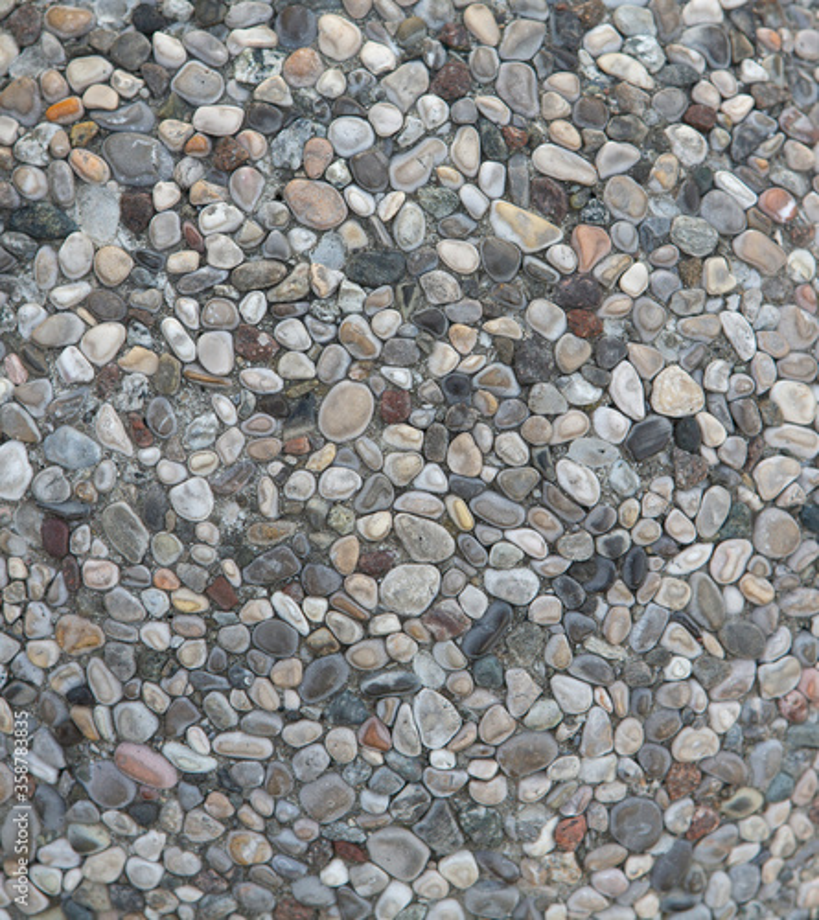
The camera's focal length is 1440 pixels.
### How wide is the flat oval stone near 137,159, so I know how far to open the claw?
1.8 cm

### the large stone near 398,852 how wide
1.6 cm

